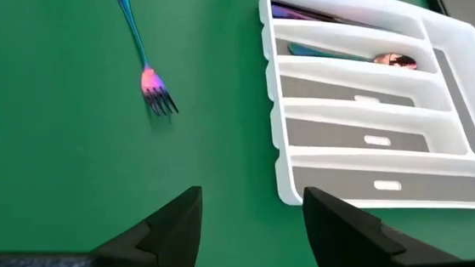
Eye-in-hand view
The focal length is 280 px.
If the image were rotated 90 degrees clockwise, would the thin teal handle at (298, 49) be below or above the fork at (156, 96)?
Below.
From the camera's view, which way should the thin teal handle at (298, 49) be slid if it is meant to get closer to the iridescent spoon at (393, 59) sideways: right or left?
Right.
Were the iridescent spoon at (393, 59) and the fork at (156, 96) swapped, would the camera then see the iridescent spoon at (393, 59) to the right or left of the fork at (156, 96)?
Left.
